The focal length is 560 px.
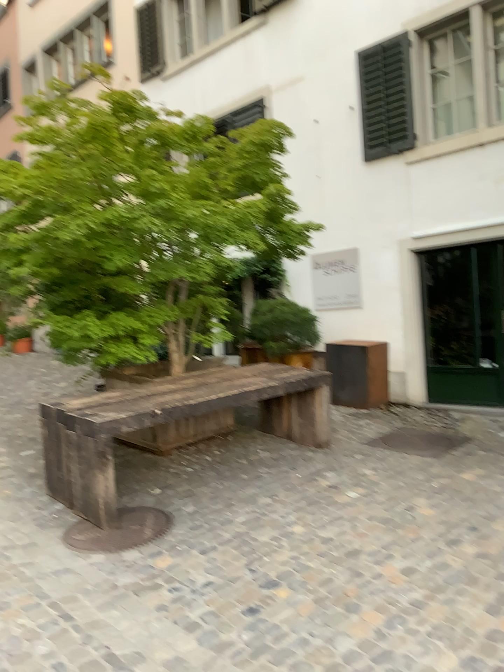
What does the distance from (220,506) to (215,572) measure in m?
0.91

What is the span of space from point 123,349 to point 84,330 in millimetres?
400

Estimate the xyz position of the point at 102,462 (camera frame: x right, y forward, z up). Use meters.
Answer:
(-1.02, 3.81, -0.87)

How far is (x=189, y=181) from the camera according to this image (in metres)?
4.57

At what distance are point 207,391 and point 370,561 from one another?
1974 mm

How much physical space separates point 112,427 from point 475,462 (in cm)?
304

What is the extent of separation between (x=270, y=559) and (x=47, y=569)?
1.28 metres

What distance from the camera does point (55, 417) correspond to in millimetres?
4188

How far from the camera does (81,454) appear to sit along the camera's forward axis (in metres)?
3.93

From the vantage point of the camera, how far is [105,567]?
323 centimetres

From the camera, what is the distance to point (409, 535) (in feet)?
11.3

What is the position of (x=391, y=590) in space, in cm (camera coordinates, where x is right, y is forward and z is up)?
(70, 285, -131)

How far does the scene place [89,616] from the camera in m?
2.72

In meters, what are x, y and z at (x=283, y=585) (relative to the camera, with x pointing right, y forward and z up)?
(0.16, 2.95, -1.32)

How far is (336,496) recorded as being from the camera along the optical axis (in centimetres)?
414

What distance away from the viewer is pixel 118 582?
305 centimetres

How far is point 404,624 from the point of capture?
101 inches
